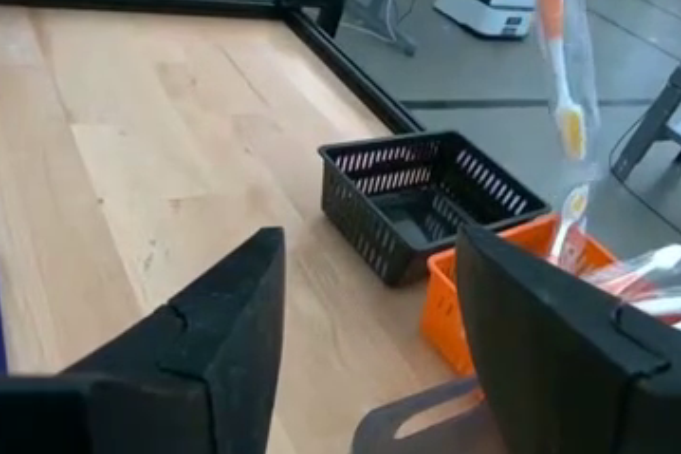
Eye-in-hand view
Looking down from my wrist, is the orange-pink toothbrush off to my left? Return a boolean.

False

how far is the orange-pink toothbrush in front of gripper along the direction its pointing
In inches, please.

8.4

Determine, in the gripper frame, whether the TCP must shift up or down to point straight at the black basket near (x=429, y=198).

down

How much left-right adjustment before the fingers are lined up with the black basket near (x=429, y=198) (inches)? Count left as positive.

-3.7

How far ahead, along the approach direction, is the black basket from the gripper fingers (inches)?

15.1

